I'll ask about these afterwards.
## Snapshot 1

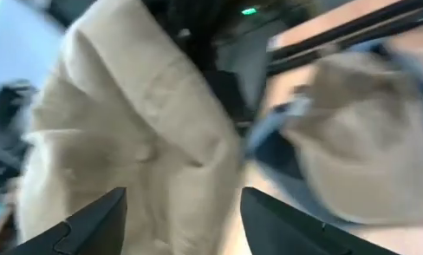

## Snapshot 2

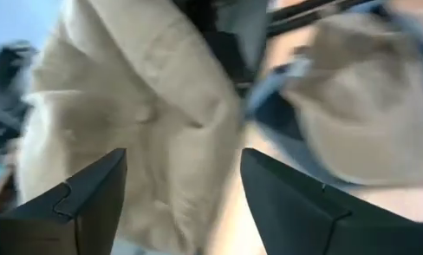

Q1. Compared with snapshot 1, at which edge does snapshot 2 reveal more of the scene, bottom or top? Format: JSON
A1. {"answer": "bottom"}

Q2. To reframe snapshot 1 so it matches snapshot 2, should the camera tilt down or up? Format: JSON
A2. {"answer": "down"}

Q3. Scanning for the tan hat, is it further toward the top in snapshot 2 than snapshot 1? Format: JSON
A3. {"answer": "yes"}

